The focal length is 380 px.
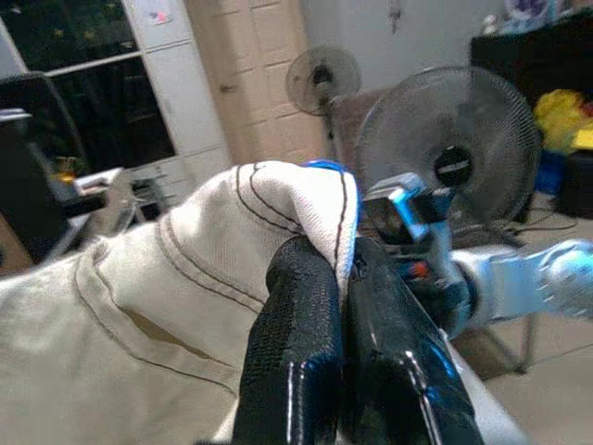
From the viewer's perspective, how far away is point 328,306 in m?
0.064

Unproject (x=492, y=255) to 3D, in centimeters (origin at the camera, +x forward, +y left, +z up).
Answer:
(31.6, -16.3, -2.9)

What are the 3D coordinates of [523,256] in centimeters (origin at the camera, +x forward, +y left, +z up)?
(30.6, -18.4, -2.9)

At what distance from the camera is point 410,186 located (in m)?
0.280

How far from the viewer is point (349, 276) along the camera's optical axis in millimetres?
70

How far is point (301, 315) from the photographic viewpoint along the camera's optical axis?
0.062 metres

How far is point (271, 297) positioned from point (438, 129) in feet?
2.009

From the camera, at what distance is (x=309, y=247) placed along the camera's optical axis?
79 mm

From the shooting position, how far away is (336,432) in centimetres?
6.3

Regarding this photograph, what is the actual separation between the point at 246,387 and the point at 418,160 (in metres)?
0.611

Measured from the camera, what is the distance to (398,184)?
28.3 centimetres

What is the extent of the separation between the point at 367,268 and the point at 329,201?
22 mm

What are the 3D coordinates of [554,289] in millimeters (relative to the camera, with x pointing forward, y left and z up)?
(301, -207, -56)

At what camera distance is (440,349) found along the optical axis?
2.34 inches

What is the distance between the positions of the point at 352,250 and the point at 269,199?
0.118ft

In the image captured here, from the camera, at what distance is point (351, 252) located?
0.073 meters
